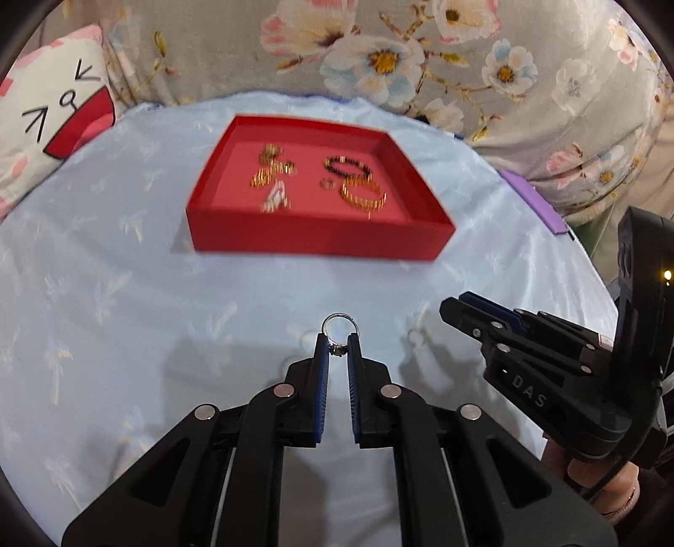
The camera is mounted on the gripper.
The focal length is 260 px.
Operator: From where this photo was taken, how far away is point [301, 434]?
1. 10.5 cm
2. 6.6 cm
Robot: 2.
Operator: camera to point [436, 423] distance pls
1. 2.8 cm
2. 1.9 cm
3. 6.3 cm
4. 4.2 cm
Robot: 3.
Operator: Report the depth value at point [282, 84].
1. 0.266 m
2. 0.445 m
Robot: 2.
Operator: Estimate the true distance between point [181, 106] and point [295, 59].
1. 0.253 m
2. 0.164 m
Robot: 1.
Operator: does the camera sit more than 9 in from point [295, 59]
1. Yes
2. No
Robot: 1.
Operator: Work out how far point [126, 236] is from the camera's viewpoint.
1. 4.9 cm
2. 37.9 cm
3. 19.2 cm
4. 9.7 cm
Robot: 3.
